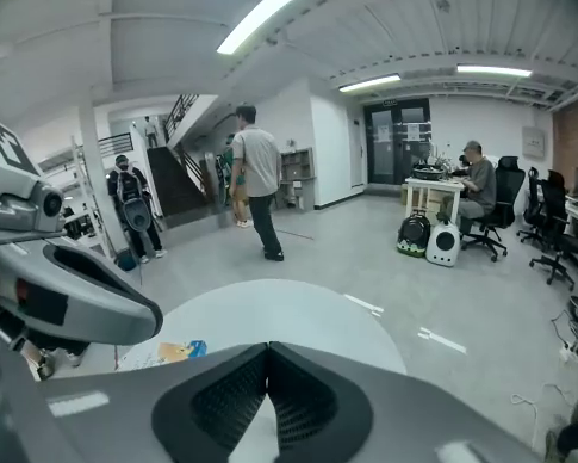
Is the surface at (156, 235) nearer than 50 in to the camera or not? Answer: no
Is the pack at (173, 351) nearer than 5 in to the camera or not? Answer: no
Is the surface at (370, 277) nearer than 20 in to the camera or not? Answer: no
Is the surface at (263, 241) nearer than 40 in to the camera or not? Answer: no
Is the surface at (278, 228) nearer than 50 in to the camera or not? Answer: no
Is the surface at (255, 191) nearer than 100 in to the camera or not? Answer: yes
